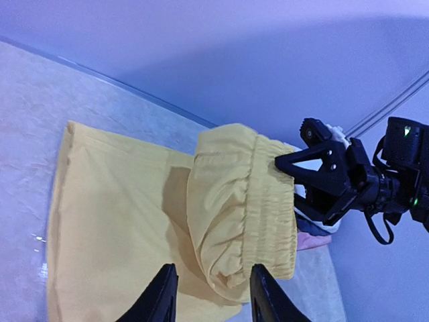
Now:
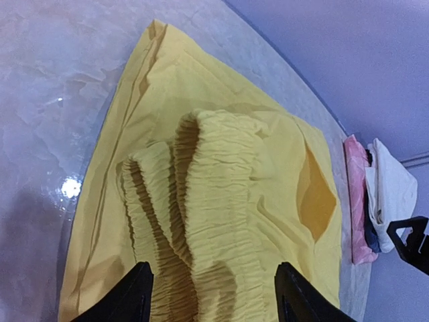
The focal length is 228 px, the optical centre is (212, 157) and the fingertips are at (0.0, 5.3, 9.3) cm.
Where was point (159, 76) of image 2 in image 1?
[76, 155]
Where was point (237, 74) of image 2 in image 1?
[128, 138]
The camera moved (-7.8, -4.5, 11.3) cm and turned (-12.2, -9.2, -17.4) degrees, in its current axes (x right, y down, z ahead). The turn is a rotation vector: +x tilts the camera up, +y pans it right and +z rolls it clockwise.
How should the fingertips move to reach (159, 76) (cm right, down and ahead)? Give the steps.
In image 1: (76, 155)
Lens distortion: too large to triangulate
Depth ≈ 16.6 cm
Right of the camera ≈ -4.1 cm
Down from the camera ≈ -6.3 cm
From the fingertips = (right, down, depth) - fingertips = (-4.1, -6.3, 16.6) - (0.0, 5.3, 9.3) = (-4.1, -11.6, 7.3) cm
Would closing now pinch that exact spot? no
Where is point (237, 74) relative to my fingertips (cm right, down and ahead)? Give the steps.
In image 1: (128, 138)
Lens distortion: too large to triangulate
Depth ≈ 22.9 cm
Right of the camera ≈ 2.6 cm
Down from the camera ≈ -8.8 cm
From the fingertips = (right, down, depth) - fingertips = (2.6, -8.8, 22.9) - (0.0, 5.3, 9.3) = (2.6, -14.1, 13.6) cm
Would closing now pinch that exact spot? no
